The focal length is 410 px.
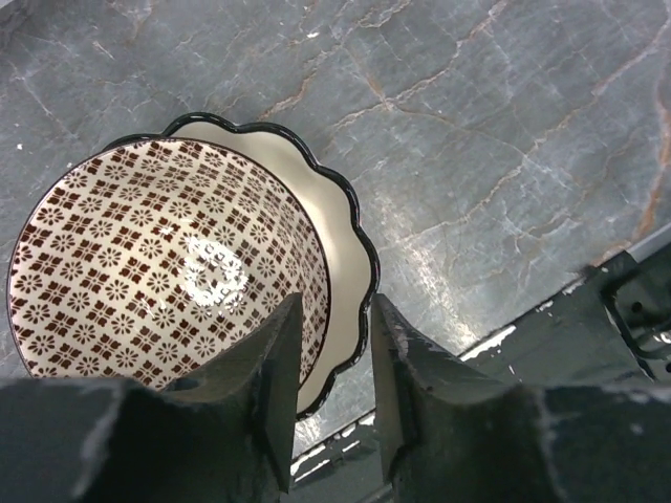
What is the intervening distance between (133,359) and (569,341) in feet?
0.737

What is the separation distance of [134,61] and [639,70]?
0.883ft

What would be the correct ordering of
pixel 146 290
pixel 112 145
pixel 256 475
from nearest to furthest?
pixel 256 475, pixel 146 290, pixel 112 145

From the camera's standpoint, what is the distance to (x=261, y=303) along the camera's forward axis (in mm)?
195

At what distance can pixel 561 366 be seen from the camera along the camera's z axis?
229 millimetres

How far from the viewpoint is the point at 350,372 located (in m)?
0.225

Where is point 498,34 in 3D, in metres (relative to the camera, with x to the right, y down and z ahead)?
(0.084, -0.116, 0.216)

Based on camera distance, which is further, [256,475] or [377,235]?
[377,235]

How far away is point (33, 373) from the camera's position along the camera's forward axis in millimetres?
144

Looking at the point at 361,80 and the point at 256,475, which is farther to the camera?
the point at 361,80

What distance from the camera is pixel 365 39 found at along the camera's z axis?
0.213 metres

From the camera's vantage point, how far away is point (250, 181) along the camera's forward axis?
0.156 m

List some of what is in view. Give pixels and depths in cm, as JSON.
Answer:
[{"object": "white scalloped bowl", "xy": [344, 252], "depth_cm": 17.7}, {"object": "brown-patterned bowl", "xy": [157, 262], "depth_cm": 18.8}]

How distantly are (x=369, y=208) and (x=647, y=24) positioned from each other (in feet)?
0.594

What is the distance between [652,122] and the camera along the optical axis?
0.224 metres

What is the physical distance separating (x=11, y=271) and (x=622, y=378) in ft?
0.968

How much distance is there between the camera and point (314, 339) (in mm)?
154

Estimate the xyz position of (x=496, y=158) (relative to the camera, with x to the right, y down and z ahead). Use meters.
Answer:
(0.084, -0.050, 0.221)
